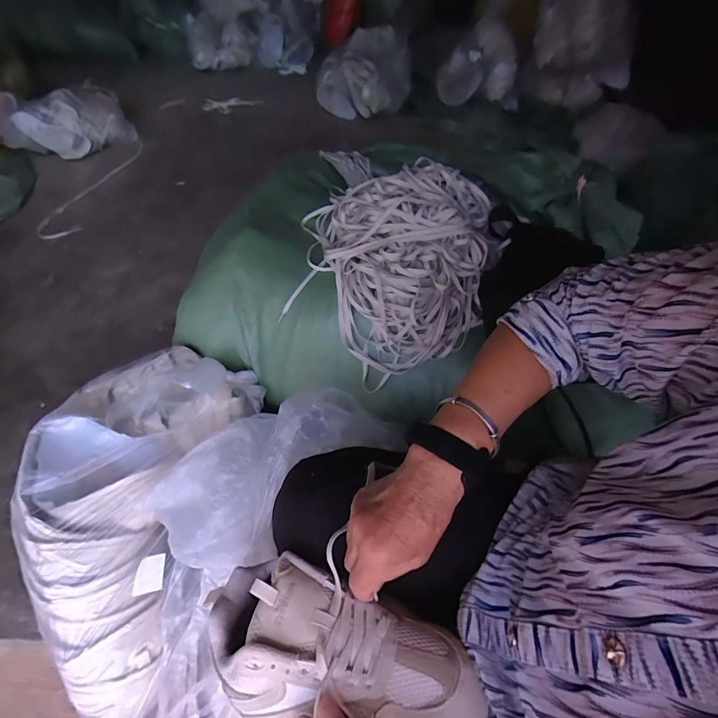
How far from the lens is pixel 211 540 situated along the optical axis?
0.458 meters

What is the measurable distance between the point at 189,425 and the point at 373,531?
459 mm

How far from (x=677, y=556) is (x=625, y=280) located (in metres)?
0.182

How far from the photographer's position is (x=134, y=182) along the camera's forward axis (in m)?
1.548

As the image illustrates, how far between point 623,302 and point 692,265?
42 millimetres

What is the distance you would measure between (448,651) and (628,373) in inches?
10.30

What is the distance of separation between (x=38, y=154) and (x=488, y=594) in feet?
7.625

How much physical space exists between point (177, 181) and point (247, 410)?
137.7 centimetres

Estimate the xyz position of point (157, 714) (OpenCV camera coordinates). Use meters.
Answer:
(-0.289, 0.510, 0.538)

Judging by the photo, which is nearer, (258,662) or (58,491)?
(258,662)

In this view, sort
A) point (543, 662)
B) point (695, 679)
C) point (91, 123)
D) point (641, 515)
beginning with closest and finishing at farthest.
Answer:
point (695, 679) → point (641, 515) → point (543, 662) → point (91, 123)

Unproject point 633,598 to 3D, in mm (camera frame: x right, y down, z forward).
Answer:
(151, 132, 207)

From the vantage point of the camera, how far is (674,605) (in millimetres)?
189

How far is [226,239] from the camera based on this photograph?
2.432ft

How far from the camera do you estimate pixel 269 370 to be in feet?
2.322

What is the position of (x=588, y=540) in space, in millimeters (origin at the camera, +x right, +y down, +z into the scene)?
(146, 116, 240)

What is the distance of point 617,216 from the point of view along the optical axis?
2.708 feet

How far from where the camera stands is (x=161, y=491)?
49.5cm

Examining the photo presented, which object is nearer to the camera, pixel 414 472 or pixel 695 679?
pixel 695 679

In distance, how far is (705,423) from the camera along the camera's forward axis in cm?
20.7

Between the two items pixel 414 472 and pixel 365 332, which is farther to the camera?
pixel 365 332

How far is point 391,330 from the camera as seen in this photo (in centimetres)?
60.8

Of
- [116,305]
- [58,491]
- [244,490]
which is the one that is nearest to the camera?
[244,490]
